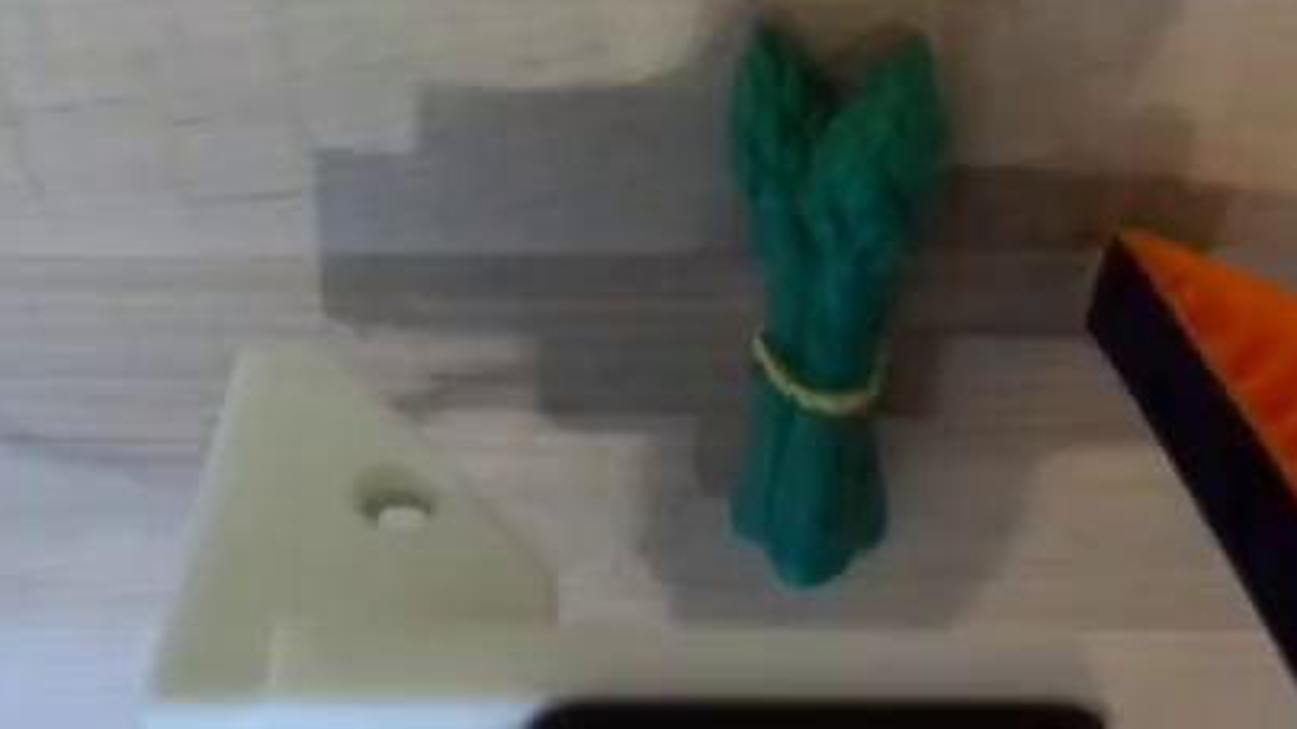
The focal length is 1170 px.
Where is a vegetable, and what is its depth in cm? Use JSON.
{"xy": [823, 297], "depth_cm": 17.7}
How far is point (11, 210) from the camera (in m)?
0.201
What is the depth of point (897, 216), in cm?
17.1
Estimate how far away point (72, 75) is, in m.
0.189
